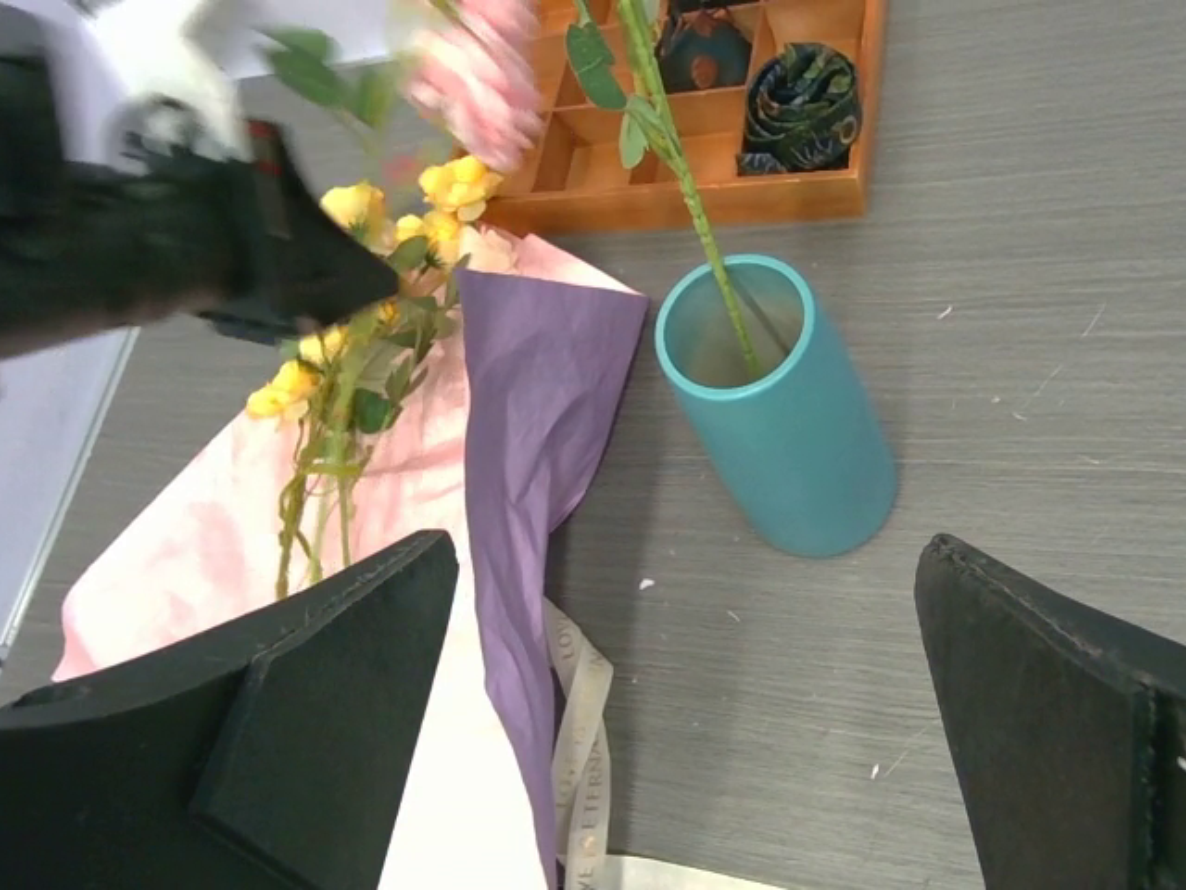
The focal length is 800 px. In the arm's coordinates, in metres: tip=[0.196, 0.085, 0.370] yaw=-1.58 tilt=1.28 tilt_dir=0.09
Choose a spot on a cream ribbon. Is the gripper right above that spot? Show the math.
Cream ribbon: pixel (592, 787)
Spot straight below the gripper: (877, 710)
Error right in the image: about -0.178 m
Error up in the image: about -0.043 m
Image right, in the arm's axes = (cos(yaw), sin(yaw)) = (cos(-1.58), sin(-1.58)) = (-0.009, -1.000)
Image up, in the arm's axes = (-sin(yaw), cos(yaw)) = (1.000, -0.009)
Move = error right * image right + error up * image up = -0.178 * (-0.009, -1.000) + (-0.043) * (1.000, -0.009) = (-0.041, 0.178) m
New position = tip + move = (0.196, 0.085) + (-0.041, 0.178) = (0.155, 0.263) m
Distance to move = sqrt((-0.041)^2 + 0.178^2) = 0.183 m
Lined up (within 0.02 m)? 0.183 >= 0.02, so no
